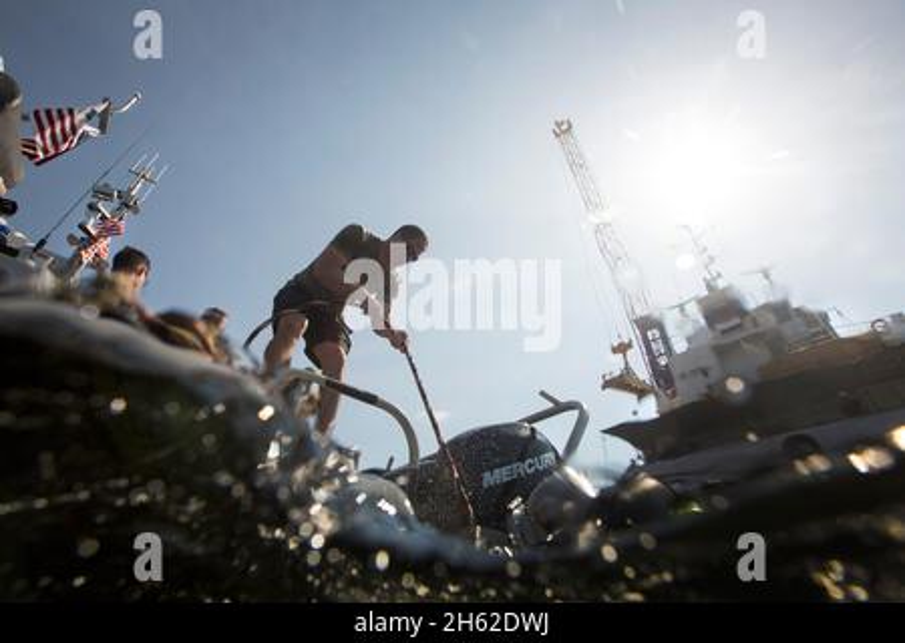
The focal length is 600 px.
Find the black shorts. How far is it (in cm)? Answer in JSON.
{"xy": [314, 316], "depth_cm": 326.9}
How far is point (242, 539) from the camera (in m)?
1.309
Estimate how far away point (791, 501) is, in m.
1.233
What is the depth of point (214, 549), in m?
1.318
